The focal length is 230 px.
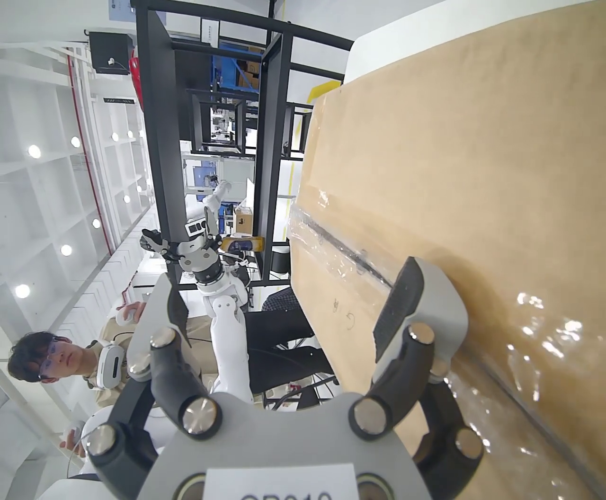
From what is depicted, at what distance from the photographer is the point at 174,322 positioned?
8.9cm

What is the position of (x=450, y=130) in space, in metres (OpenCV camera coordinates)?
(0.067, -0.053, 0.095)

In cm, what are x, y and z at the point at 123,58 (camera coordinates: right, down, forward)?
(-223.2, -253.6, 270.3)

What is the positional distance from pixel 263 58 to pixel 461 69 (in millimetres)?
914

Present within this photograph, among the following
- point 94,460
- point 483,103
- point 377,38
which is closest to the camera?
point 94,460

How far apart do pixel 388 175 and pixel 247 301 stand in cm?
50.1

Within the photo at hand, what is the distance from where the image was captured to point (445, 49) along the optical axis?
0.305 ft

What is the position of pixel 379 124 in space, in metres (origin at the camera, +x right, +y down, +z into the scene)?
(0.053, -0.080, 0.140)

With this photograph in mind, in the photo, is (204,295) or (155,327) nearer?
(155,327)

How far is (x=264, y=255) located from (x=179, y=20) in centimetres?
370.4

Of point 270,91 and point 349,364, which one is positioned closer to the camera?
point 349,364

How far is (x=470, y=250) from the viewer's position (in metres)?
0.09

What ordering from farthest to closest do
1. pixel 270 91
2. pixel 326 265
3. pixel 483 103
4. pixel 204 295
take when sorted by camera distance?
1. pixel 270 91
2. pixel 204 295
3. pixel 326 265
4. pixel 483 103

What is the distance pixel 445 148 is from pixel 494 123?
0.02 metres

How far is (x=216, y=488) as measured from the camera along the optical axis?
0.05 metres

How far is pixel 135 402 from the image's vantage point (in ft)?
0.23

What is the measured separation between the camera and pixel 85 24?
239.0 cm

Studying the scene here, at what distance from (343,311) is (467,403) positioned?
110 millimetres

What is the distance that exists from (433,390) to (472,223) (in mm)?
64

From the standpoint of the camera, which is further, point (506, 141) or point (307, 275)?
point (307, 275)

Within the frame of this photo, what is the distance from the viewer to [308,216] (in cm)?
25.0

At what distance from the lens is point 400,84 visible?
12.1 centimetres

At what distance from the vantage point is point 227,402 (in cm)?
6.2
